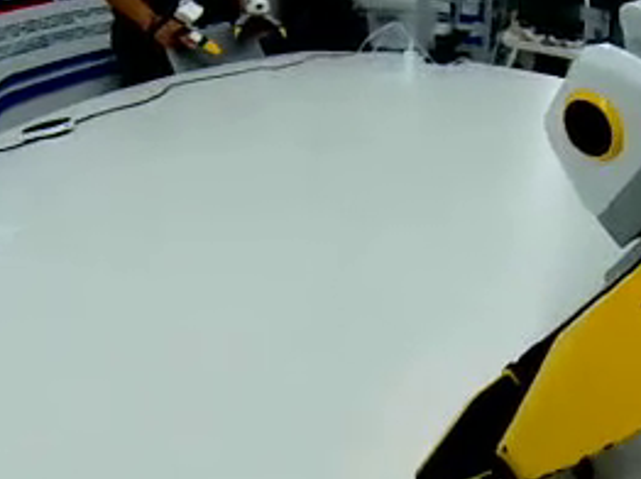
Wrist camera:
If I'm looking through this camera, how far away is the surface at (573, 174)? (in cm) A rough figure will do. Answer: I'd say 20cm.
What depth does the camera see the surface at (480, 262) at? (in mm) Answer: The depth is 315mm.
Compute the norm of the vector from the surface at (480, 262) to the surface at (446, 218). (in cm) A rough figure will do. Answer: About 7cm.
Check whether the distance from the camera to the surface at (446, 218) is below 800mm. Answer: yep
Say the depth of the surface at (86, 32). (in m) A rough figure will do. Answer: Roughly 2.24m from the viewpoint.
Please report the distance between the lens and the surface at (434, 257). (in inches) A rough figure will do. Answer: Maybe 13in.
